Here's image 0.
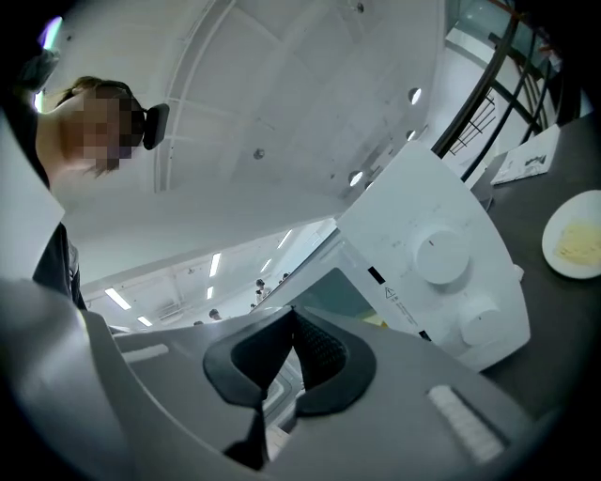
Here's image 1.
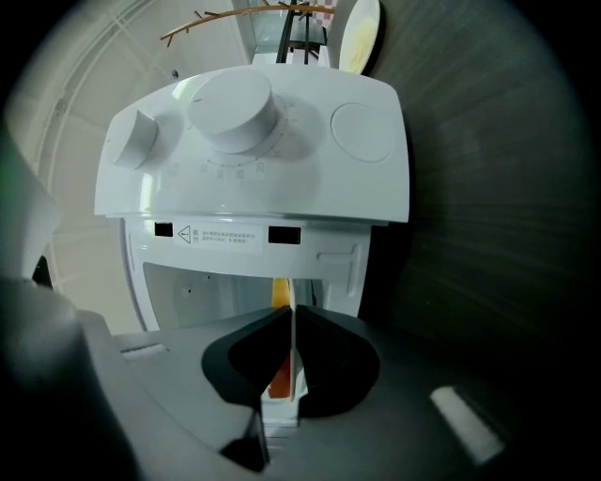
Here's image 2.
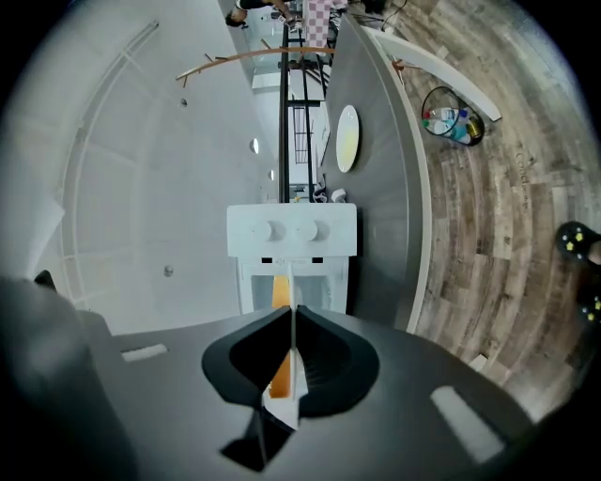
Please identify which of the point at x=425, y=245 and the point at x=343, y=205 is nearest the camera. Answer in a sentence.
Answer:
For the point at x=425, y=245 versus the point at x=343, y=205, closer to the camera is the point at x=425, y=245.
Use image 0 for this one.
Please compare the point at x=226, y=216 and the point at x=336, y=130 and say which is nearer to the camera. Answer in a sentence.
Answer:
From the camera's viewpoint, the closer of the point at x=226, y=216 and the point at x=336, y=130 is the point at x=226, y=216.
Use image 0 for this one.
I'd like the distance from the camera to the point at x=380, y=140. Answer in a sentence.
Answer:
The depth of the point at x=380, y=140 is 4.15 metres.
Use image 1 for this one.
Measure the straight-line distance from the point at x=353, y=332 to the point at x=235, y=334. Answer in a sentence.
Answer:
The point at x=353, y=332 and the point at x=235, y=334 sit about 0.06 metres from each other.
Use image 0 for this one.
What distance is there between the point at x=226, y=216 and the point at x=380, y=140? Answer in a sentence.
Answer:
Between the point at x=226, y=216 and the point at x=380, y=140, the distance is 5.63 metres.
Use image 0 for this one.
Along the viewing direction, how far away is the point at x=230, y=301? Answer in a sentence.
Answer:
The scene depth at the point at x=230, y=301 is 5.11 metres.
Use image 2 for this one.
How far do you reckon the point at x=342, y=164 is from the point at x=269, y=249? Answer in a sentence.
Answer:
Measured point to point, the point at x=342, y=164 and the point at x=269, y=249 are 0.27 metres apart.
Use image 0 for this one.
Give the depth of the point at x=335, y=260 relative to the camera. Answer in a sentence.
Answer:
The range from the camera to the point at x=335, y=260 is 0.17 metres.
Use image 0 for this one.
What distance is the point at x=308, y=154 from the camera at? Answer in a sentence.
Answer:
The depth of the point at x=308, y=154 is 3.28 metres.
